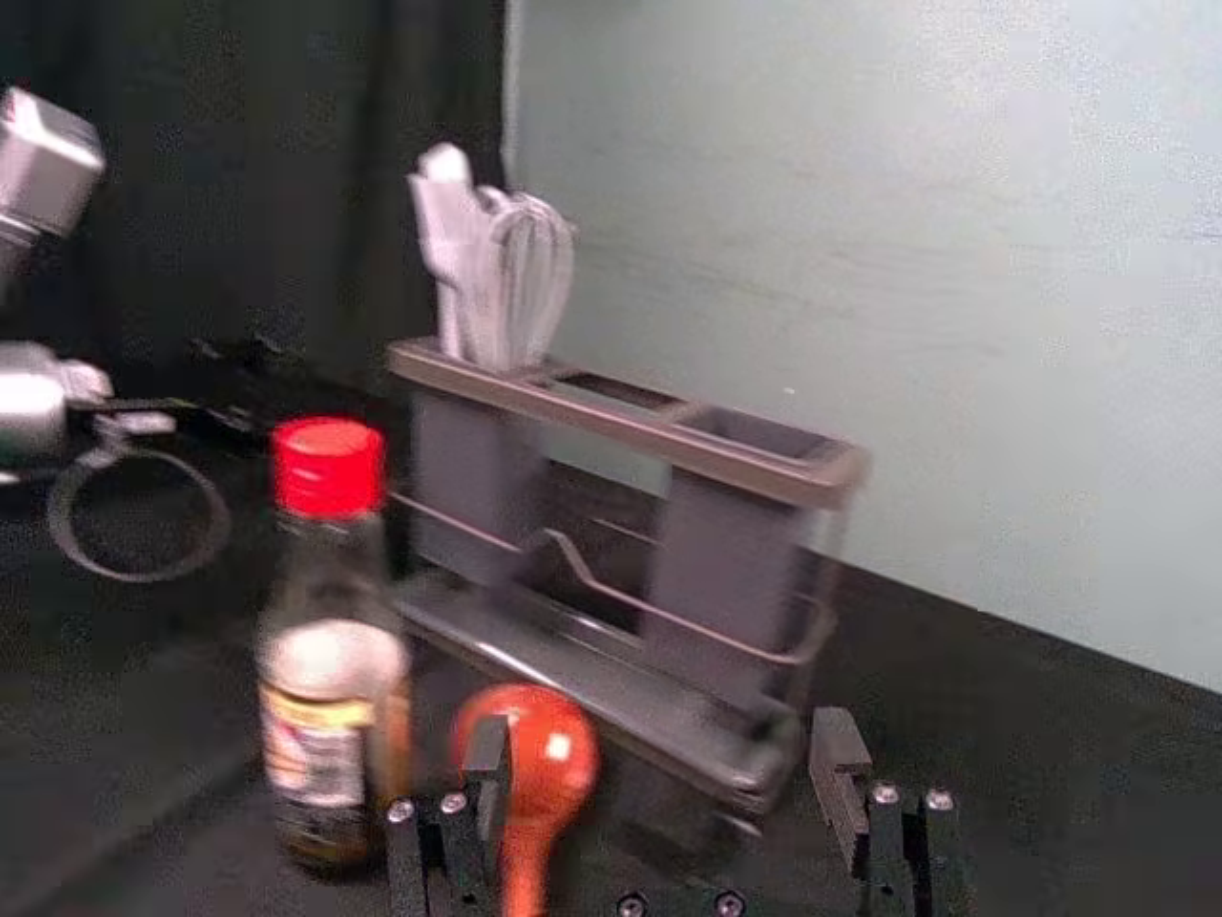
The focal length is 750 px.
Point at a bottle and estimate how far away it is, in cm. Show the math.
Pixel: (333, 648)
Edge pixels: (258, 643), (405, 643)
Size in pixels = 405 - 258 = 147 px
Physical size ≈ 4.8 cm
Distance from the camera = focal length × physical size / size in pixels = 750 × 4.8 / 147 = 24.5 cm
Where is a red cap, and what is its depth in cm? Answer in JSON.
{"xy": [329, 457], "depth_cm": 22.5}
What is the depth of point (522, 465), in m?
0.39
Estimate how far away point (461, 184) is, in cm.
36.7
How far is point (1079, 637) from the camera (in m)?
0.79
